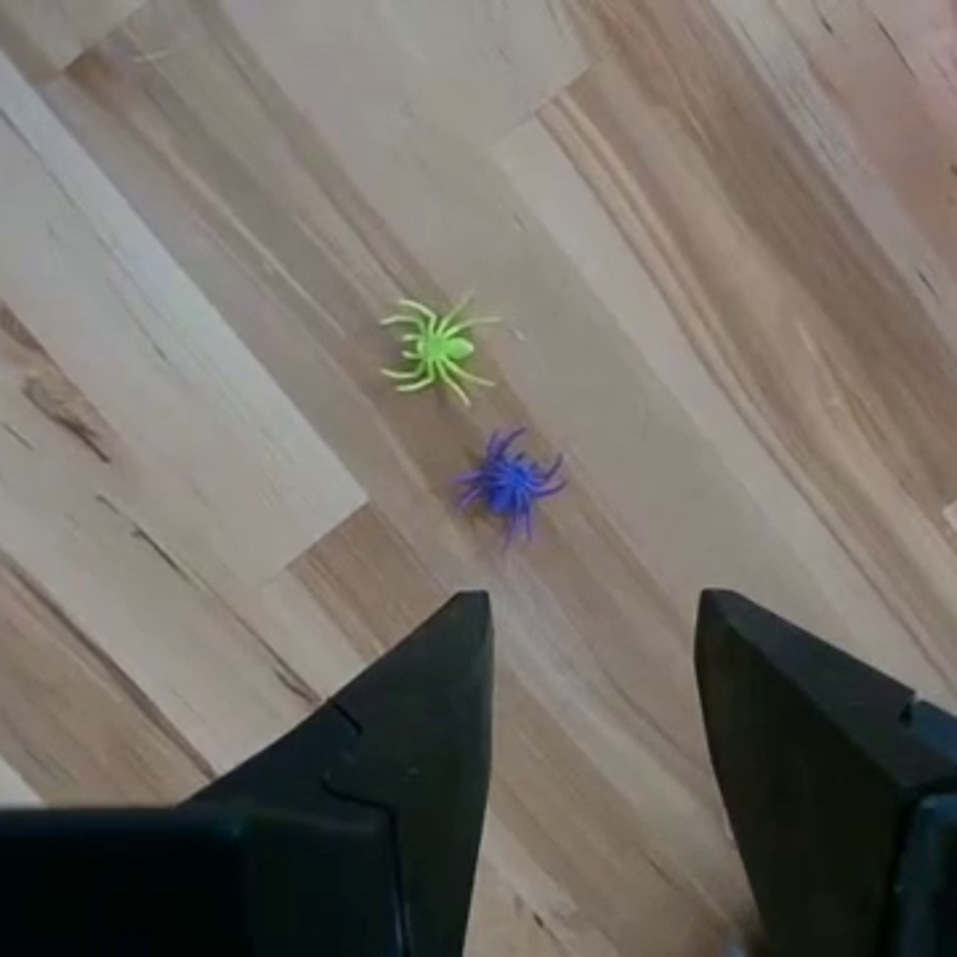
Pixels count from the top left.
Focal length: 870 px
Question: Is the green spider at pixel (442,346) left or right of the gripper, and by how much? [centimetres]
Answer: Left: 3.5 centimetres

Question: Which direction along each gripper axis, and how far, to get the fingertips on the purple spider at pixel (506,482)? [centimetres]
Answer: Left: 1.6 centimetres, down: 3.4 centimetres, forward: 14.2 centimetres

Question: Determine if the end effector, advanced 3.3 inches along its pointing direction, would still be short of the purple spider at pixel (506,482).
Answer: Yes

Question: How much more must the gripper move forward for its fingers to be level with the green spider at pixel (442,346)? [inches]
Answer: 6.0 inches

